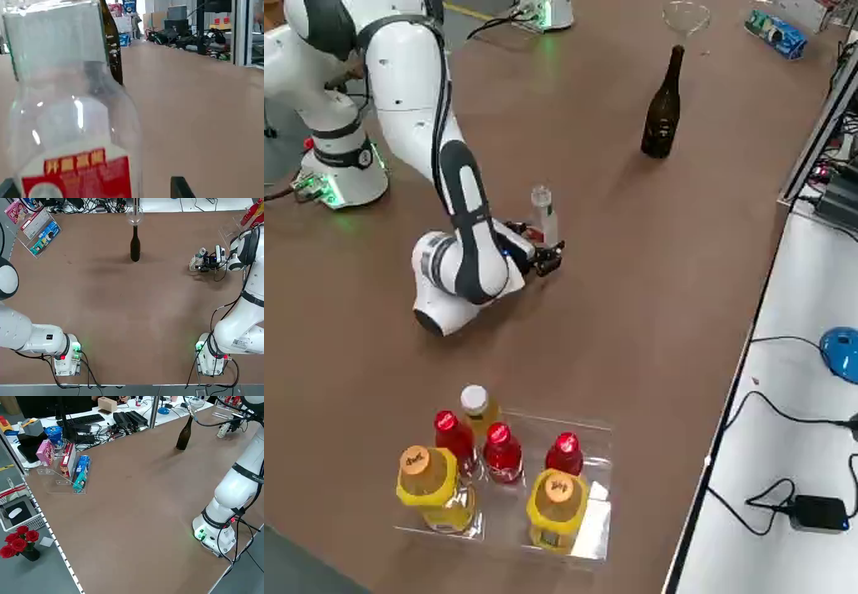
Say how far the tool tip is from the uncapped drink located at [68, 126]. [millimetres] 69
